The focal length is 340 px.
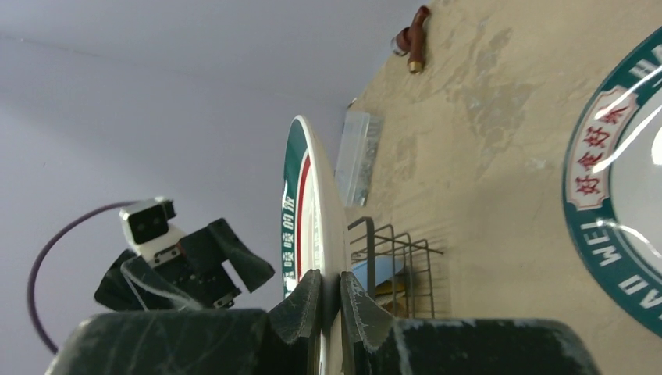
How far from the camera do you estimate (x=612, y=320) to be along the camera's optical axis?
0.24 m

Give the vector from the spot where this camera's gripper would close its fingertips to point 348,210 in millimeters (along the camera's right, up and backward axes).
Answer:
(31, -10, -702)

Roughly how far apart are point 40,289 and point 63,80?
480mm

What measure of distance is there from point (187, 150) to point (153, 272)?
0.57 metres

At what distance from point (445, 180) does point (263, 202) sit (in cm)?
54.3

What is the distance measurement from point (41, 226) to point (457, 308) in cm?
86.5

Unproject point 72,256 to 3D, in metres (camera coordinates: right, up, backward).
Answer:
(-0.588, -0.144, -0.745)

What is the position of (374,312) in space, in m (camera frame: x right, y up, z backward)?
(0.010, -0.031, -0.087)

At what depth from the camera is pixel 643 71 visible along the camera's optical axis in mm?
219

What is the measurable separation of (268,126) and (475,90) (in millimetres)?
618

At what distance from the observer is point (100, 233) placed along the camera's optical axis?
766 mm

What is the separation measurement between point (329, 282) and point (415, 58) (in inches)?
20.16

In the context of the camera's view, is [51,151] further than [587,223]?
Yes

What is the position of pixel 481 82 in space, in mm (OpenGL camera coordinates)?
(177, 134, -414)

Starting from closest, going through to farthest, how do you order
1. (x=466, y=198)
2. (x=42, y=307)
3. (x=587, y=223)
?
(x=587, y=223) < (x=466, y=198) < (x=42, y=307)

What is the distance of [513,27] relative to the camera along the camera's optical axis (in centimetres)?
37.2

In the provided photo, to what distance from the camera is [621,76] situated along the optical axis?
9.03 inches

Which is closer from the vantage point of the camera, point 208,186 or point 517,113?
point 517,113

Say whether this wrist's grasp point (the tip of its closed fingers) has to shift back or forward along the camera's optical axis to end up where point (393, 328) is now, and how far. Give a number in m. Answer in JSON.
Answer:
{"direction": "back", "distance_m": 0.113}

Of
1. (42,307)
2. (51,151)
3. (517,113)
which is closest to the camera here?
(517,113)

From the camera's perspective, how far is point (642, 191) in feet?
0.73

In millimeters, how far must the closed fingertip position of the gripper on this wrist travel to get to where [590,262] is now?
200

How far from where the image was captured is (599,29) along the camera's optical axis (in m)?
0.28

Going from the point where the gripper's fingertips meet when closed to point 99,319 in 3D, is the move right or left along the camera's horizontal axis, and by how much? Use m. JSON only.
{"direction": "left", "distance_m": 0.021}

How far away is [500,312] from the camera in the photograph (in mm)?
342

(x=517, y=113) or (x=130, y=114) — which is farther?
(x=130, y=114)

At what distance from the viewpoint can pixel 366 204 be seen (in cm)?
73.5
